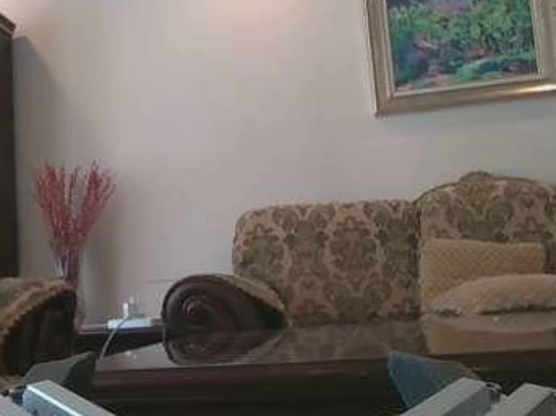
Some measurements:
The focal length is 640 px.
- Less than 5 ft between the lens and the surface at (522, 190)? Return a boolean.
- False
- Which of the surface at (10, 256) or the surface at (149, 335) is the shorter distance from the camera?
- The surface at (149, 335)
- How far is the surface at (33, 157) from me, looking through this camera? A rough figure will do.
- 10 ft
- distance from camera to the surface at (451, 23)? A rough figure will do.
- 10 ft
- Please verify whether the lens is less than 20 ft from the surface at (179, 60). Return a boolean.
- True
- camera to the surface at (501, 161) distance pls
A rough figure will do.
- 9 ft
